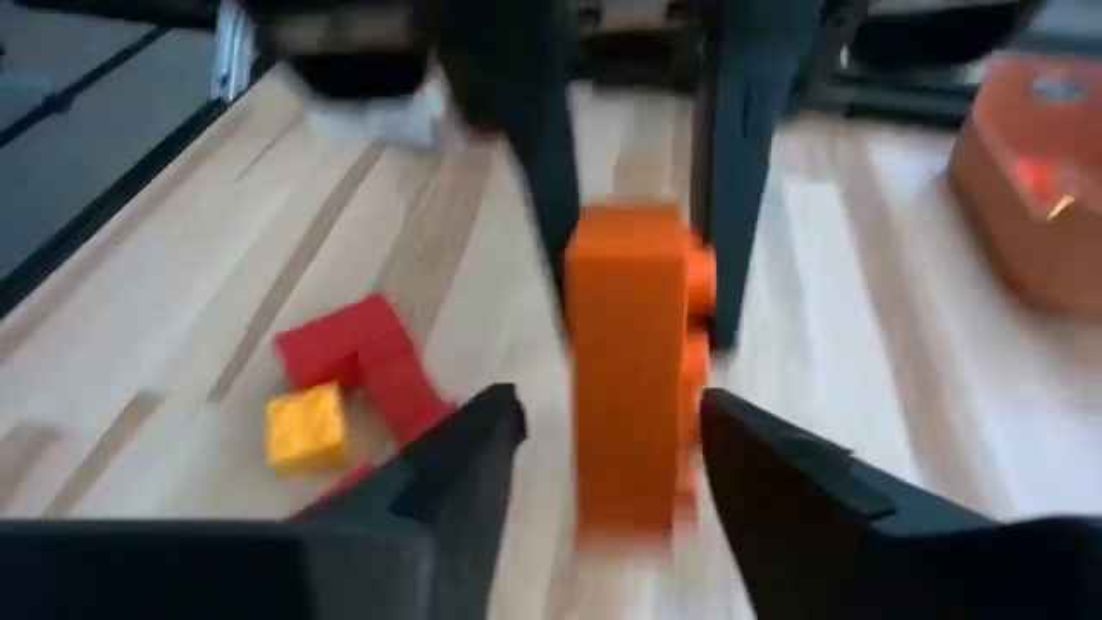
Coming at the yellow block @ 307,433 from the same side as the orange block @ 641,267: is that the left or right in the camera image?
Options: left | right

right

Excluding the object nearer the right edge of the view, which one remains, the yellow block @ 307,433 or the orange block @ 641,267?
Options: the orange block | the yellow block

the yellow block

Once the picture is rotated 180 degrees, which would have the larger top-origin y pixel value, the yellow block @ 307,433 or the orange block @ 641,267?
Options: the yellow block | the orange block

the orange block

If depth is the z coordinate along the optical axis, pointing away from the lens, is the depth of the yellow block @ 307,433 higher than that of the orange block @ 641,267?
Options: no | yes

yes

